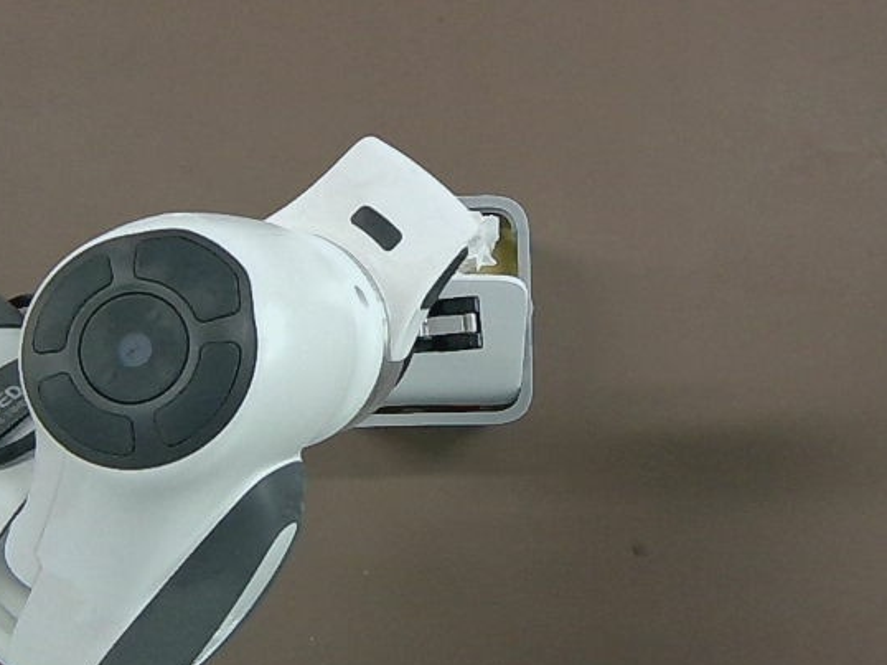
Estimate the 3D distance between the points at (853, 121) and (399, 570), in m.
0.487
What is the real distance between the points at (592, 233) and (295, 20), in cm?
28.3
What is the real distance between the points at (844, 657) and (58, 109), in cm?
71.9
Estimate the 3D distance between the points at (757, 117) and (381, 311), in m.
0.526
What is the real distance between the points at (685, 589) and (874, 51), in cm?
43.7
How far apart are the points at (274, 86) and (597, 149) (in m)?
0.254
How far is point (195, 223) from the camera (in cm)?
34.2
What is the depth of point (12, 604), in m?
0.354
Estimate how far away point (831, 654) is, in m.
0.825
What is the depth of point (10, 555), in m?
0.351
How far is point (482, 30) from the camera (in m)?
0.879
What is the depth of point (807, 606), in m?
0.832
